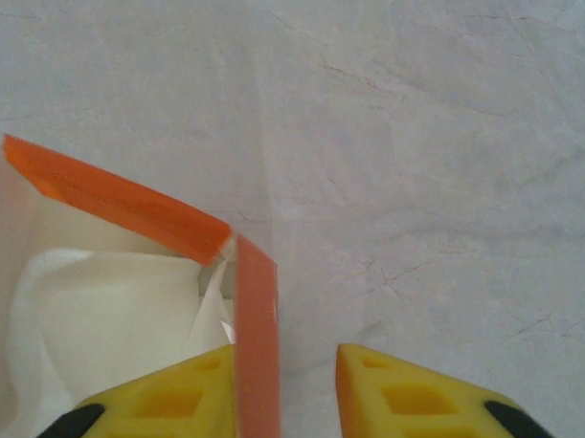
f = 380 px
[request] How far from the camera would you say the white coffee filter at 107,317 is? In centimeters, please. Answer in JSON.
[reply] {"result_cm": 18.4}
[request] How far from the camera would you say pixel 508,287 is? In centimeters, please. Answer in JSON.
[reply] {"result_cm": 22.0}
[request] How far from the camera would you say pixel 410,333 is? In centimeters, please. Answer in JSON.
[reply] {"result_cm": 20.6}
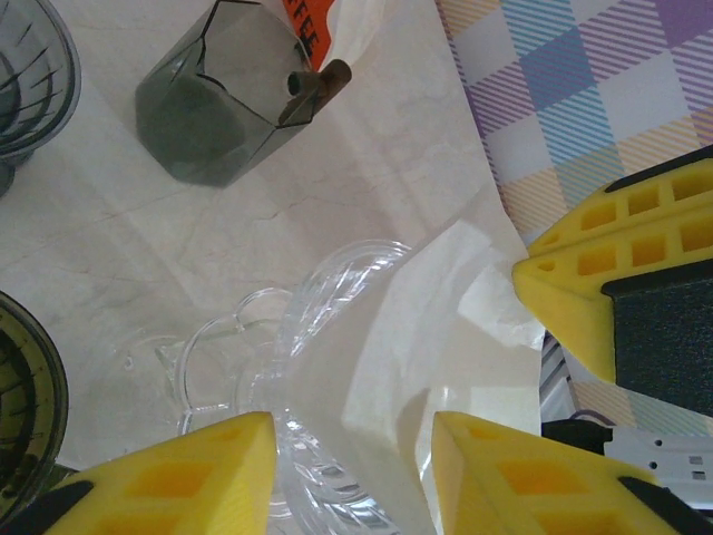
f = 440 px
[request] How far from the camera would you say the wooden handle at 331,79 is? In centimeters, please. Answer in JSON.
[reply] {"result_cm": 31.3}
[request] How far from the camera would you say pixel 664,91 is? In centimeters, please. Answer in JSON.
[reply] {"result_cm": 57.1}
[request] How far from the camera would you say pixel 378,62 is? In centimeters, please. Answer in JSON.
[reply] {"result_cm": 52.6}
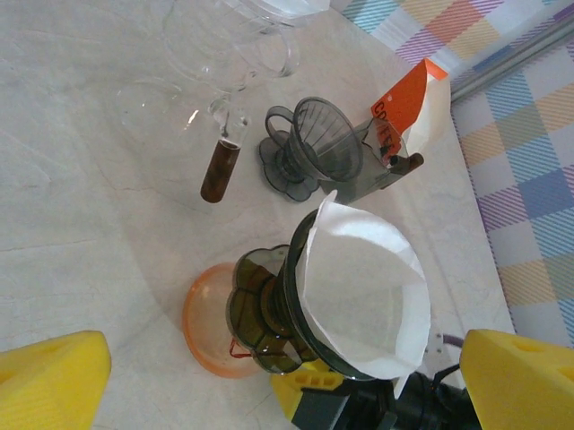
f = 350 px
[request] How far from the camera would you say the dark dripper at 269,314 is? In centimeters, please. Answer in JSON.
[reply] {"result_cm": 23.4}
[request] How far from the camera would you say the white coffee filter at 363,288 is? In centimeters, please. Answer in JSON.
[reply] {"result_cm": 19.4}
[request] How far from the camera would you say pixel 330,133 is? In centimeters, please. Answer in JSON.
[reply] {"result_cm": 43.5}
